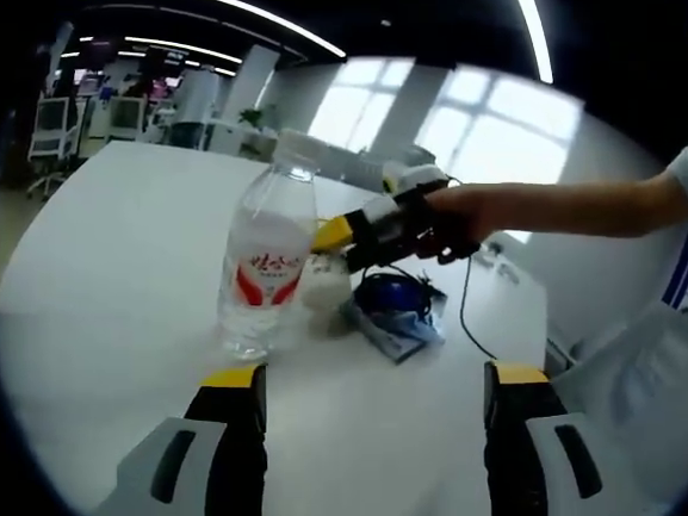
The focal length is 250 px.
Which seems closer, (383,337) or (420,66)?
(383,337)

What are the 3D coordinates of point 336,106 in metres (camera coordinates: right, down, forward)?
(-0.173, -2.580, 3.769)

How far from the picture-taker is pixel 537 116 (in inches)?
70.86

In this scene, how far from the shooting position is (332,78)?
386.2cm

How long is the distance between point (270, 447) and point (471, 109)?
327.2 cm

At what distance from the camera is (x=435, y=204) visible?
25.5cm

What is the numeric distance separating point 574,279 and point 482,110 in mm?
2112

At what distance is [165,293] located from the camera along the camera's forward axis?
0.676 feet

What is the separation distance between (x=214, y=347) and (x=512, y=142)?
2951mm

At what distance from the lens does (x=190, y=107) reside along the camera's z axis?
1856 mm

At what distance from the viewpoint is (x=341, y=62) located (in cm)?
373.3

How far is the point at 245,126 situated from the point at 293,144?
11.533 feet

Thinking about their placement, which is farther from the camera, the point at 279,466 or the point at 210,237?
the point at 210,237

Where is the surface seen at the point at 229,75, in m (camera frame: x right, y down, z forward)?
(-2.619, -3.951, 4.047)

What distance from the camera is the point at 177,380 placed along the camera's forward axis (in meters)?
0.141

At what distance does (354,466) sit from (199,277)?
242 mm

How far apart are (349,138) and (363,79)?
1152 millimetres

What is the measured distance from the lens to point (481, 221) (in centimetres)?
24.8

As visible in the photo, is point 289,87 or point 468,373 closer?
point 468,373

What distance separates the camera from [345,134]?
363.1cm

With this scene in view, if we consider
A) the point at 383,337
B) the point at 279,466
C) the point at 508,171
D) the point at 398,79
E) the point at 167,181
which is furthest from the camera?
the point at 398,79

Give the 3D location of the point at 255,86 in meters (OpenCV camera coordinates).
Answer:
(-1.973, -3.628, 4.248)

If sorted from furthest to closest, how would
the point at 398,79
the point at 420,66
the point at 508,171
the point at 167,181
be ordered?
the point at 398,79 > the point at 420,66 > the point at 508,171 > the point at 167,181
